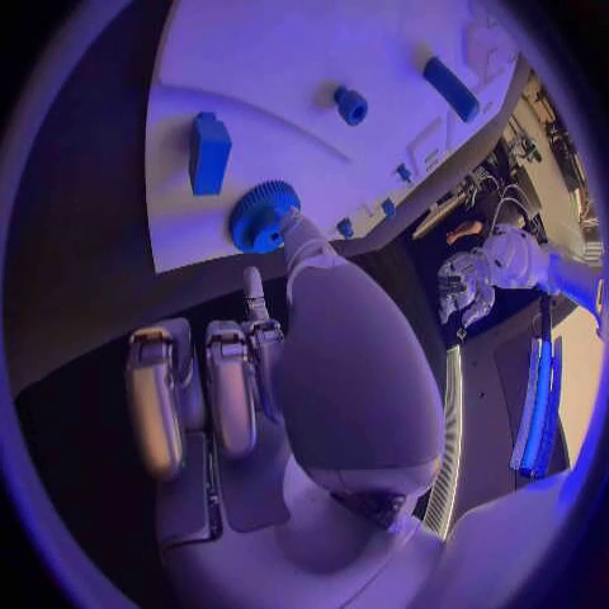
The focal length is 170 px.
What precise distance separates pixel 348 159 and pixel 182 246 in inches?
5.72

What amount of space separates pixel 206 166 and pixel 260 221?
0.210 ft

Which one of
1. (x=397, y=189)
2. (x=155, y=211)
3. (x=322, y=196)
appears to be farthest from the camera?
(x=397, y=189)

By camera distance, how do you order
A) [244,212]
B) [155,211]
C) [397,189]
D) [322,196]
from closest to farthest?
[155,211]
[244,212]
[322,196]
[397,189]

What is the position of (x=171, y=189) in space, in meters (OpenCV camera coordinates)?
(-0.070, -0.050, 0.070)

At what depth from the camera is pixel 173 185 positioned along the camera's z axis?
0.07 meters

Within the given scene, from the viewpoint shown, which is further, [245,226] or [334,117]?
[245,226]

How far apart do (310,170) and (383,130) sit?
67 mm

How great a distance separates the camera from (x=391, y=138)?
11.4cm

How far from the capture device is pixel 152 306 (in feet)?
0.47

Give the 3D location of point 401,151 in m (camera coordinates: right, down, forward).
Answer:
(0.113, -0.136, 0.142)

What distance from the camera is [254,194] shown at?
105 millimetres

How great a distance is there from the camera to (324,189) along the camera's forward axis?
0.15 meters

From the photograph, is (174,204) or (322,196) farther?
(322,196)

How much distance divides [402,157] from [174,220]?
23.6 cm

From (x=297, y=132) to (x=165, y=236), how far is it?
0.330 feet

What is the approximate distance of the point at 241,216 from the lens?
0.11 meters

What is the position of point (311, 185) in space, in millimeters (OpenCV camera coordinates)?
(9, -80, 132)

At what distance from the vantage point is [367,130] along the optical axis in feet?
0.31

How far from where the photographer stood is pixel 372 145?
0.376ft

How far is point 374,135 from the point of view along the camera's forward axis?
10.2 centimetres

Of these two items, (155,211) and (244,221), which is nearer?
(155,211)

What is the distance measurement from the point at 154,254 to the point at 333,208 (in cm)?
18.3
